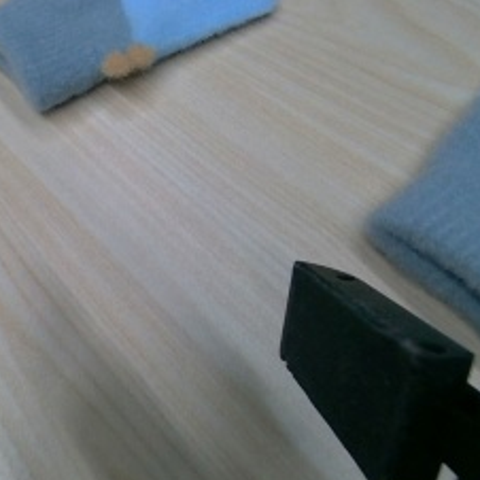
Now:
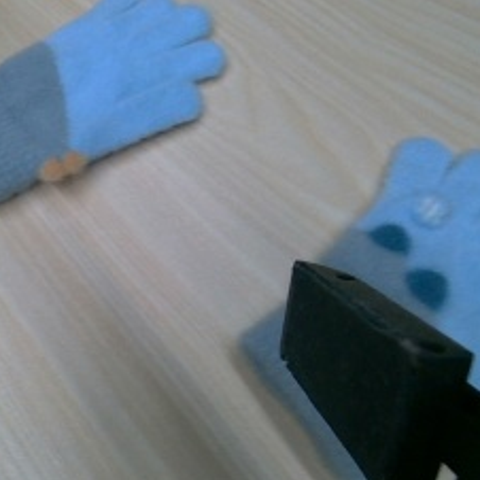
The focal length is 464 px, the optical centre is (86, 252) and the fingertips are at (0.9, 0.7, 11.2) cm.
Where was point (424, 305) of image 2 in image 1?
out of view
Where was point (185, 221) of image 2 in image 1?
[274, 113]
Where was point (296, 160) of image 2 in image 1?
[393, 44]
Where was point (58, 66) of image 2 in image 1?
out of view
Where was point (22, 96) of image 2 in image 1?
out of view
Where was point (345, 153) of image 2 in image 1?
[451, 33]
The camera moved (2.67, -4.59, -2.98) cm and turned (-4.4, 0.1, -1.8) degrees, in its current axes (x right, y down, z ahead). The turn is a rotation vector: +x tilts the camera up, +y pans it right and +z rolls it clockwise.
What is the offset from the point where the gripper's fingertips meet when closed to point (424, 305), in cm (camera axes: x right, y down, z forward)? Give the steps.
Same point in image 1: out of view, so can't triangulate
Depth by eye ~ 14.6 cm
Right of the camera ~ 10.8 cm
Down from the camera ~ 1.7 cm
From the fingertips = (right, down, depth) - fingertips = (10.8, 1.7, 14.6) - (0.9, 0.7, 11.2) = (9.9, 1.0, 3.4) cm
Between the fingers? no
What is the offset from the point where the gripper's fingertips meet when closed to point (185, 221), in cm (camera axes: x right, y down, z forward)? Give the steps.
Same point in image 1: (274, 113)
Lens distortion: small
Corrected for the turn = (274, 113) rotated by (4.4, -0.1, 1.8) degrees = (283, 79)
Shift in y = 79 - 221 = -142 px
Pixels from centre = 79 - 252 = -173 px
Depth = (focal length * move down - pixels from centre * move ahead) / shift = (464 * (-4.59) - (-173) * (-2.98)) / (-142) = (-2129.76 - 515.54) / (-142) = -2645.3 / (-142) = 18.6 cm
Right of the camera = (x - centre x) * depth / focal length = (185 - 86) * 18.6 / 464 = 4.0 cm
Down from the camera = (y - centre y) * depth / focal length = (221 - 252) * 18.6 / 464 = -1.2 cm
From the fingertips = (right, down, depth) - fingertips = (4.0, -1.2, 18.6) - (0.9, 0.7, 11.2) = (3.1, -1.9, 7.4) cm
Between the fingers? no
